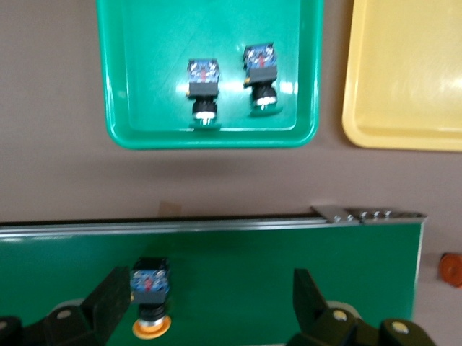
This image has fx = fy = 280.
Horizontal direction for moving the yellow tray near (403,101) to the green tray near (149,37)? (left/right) Left.
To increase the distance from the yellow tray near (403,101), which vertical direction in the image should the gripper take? Down.
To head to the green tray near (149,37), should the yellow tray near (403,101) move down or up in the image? Up.
